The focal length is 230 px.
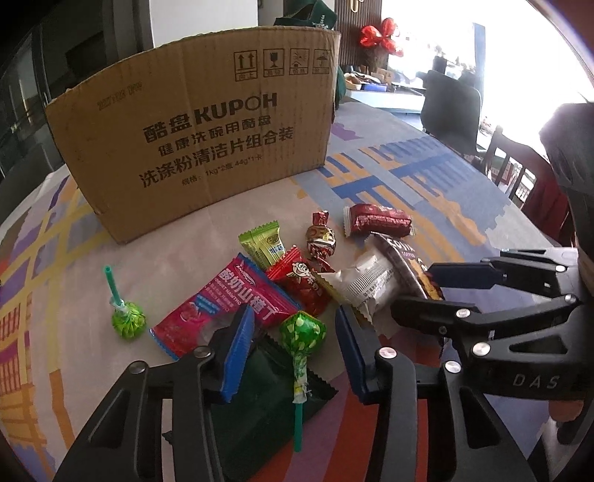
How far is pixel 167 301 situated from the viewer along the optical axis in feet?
0.45

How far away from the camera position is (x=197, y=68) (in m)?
0.10

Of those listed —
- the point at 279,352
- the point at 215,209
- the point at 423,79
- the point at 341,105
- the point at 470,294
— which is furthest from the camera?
the point at 423,79

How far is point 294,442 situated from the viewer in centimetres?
8.7

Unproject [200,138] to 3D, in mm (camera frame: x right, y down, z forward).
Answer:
(-67, -81, 139)

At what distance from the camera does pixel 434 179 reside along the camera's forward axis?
0.760ft

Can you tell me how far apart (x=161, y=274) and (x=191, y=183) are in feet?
0.25

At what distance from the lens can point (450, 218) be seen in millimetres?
191

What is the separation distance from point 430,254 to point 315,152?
142mm

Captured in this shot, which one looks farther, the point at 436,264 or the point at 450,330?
the point at 436,264

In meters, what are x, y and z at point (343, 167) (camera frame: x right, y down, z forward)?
(0.054, -0.092, 0.232)

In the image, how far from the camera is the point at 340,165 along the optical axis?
234 mm

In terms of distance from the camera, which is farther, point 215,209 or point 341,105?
point 341,105

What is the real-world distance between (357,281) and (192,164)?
14.2 cm

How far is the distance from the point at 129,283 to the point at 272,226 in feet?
0.40

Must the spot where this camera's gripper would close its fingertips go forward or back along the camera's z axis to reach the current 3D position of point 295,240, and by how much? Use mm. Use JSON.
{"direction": "forward", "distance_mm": 40}

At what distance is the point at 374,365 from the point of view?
0.07 m

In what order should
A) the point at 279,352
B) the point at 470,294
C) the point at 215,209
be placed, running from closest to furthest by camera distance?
the point at 279,352 < the point at 470,294 < the point at 215,209

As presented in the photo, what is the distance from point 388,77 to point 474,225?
2.67 m

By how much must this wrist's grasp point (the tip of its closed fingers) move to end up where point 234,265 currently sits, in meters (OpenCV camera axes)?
(-0.037, -0.027, 0.008)

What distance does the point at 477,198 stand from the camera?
217mm

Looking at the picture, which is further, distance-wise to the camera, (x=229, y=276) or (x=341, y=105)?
(x=341, y=105)

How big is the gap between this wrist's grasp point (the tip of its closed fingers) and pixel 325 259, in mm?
47

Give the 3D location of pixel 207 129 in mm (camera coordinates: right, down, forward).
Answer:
(-62, -87, 137)

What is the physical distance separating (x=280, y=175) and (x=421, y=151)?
0.23 m

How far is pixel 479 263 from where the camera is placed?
0.378 feet

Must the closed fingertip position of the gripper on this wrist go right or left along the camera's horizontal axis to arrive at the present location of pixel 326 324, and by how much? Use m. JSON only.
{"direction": "right", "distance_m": 0.019}
